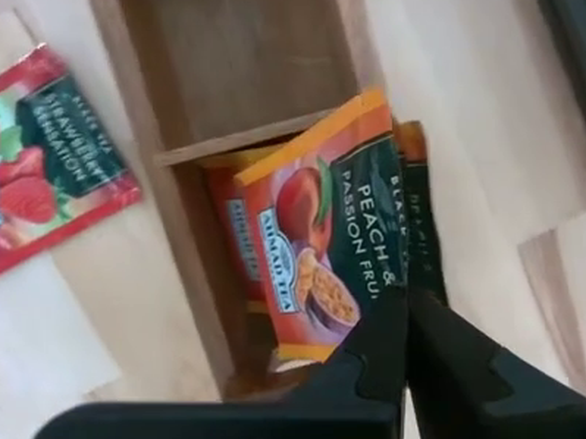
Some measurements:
Locate a red sachet and estimate the distance from the camera (centimeters). (12, 153), 20 cm
Is the surface at (179, 118) out past 30 cm from the camera? no
